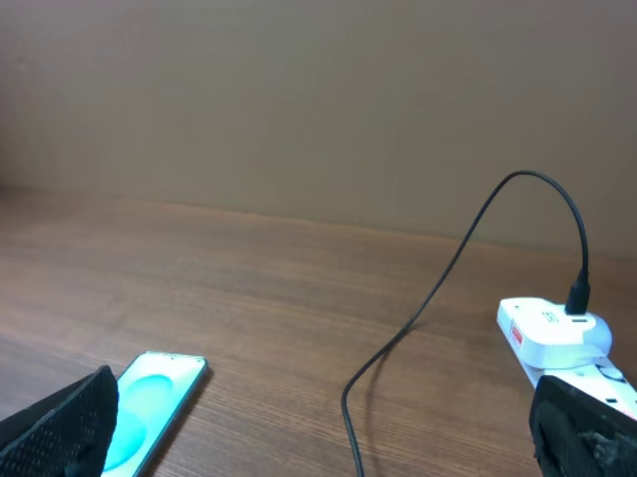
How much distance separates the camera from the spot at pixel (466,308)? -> 45.4 cm
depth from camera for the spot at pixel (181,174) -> 75.3 cm
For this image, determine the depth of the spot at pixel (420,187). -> 60.8 cm
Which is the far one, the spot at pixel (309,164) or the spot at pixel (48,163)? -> the spot at pixel (48,163)
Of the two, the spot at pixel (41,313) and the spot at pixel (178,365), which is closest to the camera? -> the spot at pixel (178,365)
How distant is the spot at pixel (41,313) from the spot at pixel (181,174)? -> 34.8 cm
